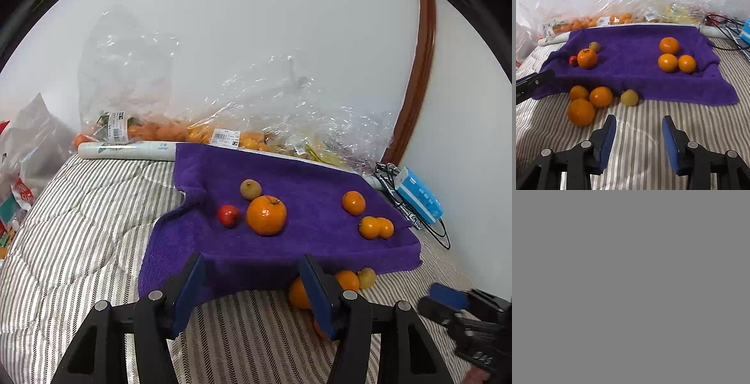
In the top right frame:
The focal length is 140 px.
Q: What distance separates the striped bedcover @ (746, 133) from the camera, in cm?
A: 14.5cm.
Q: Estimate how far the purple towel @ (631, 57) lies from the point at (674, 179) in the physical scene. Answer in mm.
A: 243mm.
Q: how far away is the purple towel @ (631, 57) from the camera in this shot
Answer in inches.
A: 11.2in.
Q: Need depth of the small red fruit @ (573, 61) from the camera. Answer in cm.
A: 27.7cm.
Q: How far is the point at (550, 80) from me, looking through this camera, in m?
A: 0.179m.
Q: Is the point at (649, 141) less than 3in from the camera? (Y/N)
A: N.
